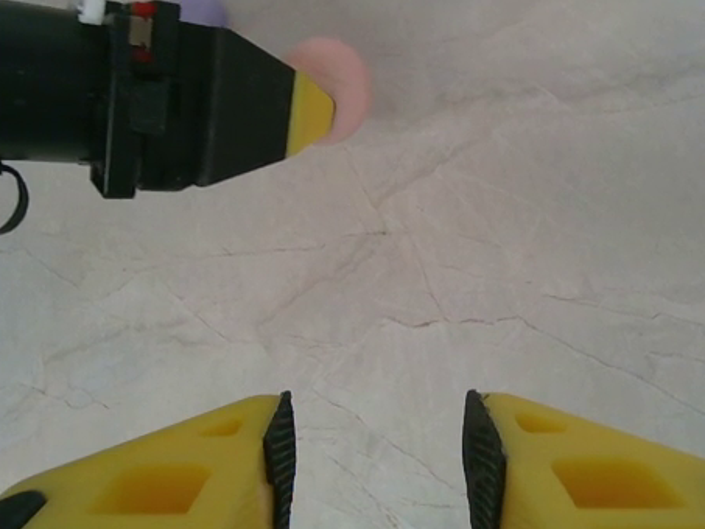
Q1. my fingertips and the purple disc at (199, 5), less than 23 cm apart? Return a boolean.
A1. false

